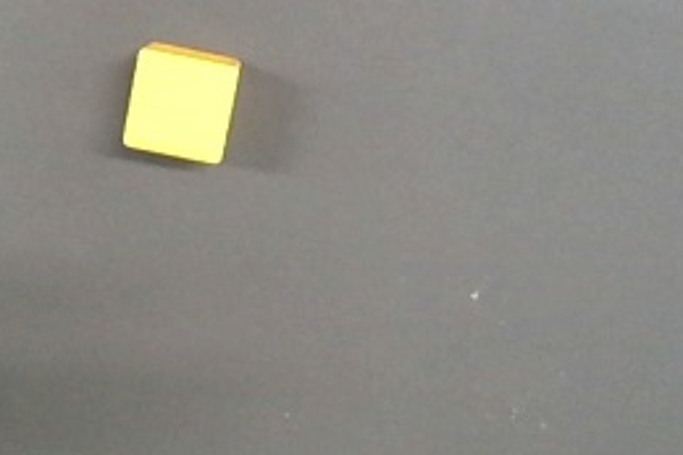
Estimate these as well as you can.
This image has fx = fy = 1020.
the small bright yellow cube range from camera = 50 cm
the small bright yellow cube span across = 5 cm
